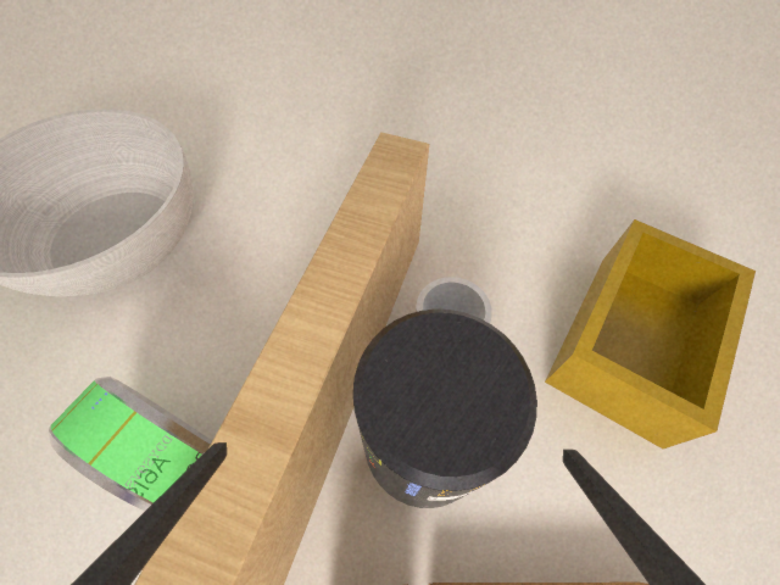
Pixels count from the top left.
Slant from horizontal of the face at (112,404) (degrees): 7
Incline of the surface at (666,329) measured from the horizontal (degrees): 0
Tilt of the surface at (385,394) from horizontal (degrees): 0
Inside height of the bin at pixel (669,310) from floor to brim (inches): 1.6
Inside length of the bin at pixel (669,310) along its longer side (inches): 4.1
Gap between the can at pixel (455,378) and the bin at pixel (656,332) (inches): 2.1
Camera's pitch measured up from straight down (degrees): 31
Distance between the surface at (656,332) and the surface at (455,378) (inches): 7.9
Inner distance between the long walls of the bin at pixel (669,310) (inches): 2.4
